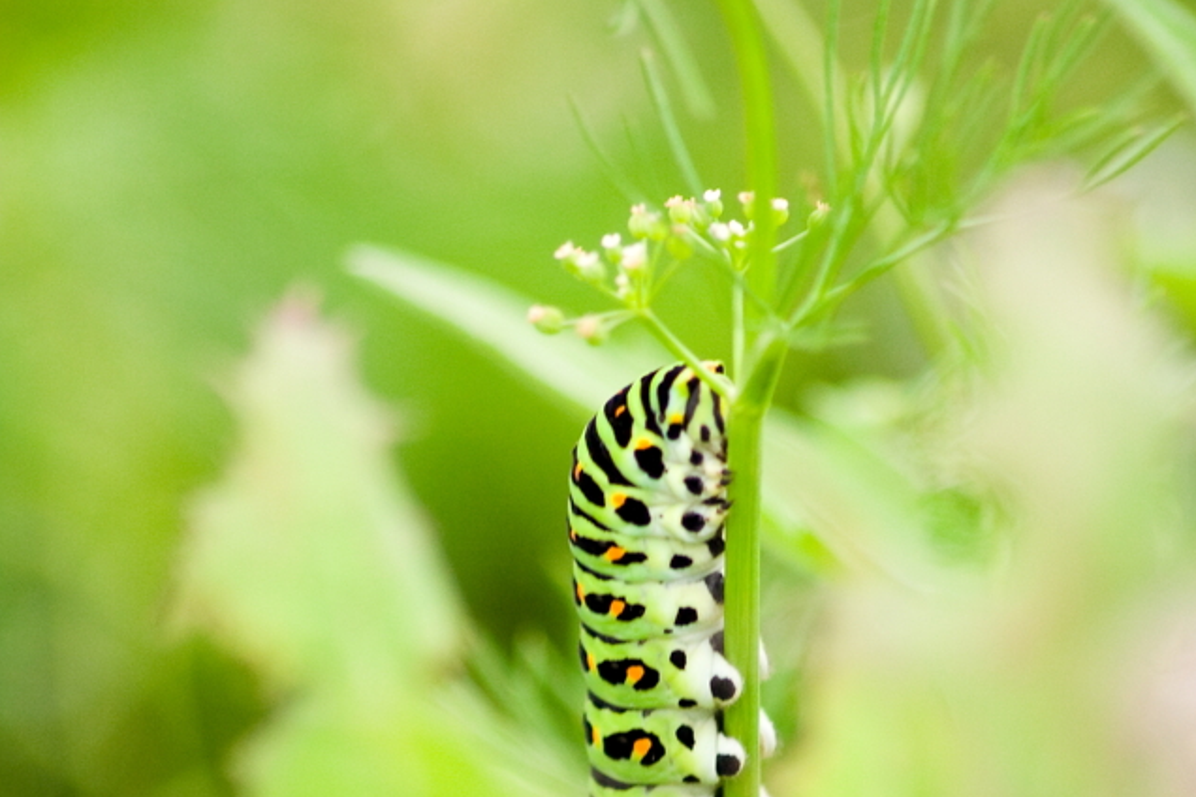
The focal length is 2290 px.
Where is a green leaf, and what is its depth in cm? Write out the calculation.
Position in the image: (316, 529)
Endpoints: (275, 312), (350, 687)
Size in pixels = √((350 − 275)² + (687 − 312)²) = 382 px
True size ≈ 1.8 cm
Distance = focal length × true size ÷ size in pixels = 2290 × 1.8 ÷ 382 = 10.8 cm
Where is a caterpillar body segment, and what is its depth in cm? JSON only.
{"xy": [655, 688], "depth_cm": 15.4}
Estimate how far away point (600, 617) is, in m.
0.161
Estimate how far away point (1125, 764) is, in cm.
7.7
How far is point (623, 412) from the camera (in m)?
0.151
